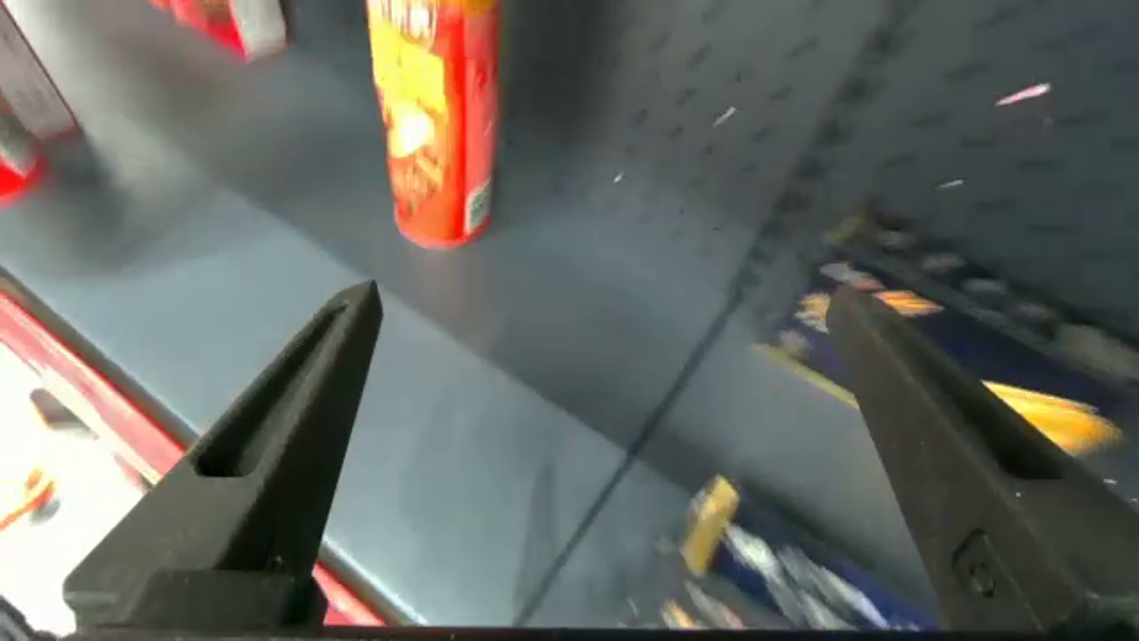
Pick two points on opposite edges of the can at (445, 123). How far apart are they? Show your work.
Actual size ≈ 6.5 cm
Edges: (383, 123), (495, 123)
Size in the image = 495 − 383 = 112 px
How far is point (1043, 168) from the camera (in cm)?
27.4
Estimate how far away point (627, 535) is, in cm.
30.4
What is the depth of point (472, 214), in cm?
39.1
